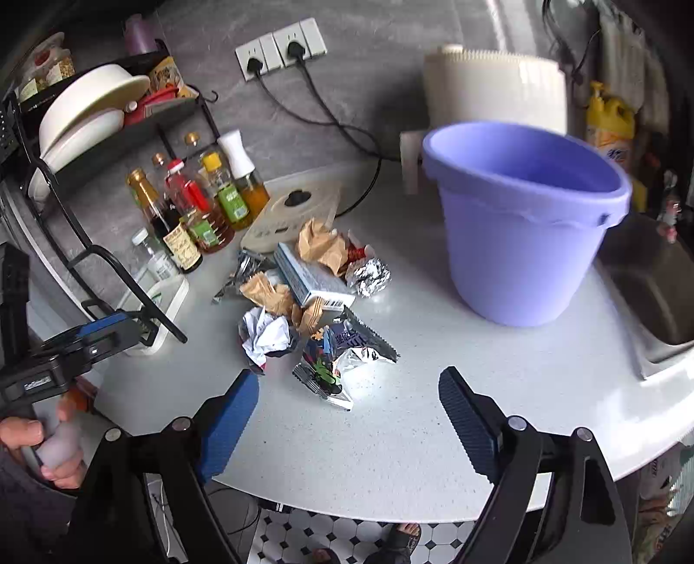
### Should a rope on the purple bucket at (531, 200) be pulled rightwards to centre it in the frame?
no

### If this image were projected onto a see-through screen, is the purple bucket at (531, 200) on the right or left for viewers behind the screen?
left

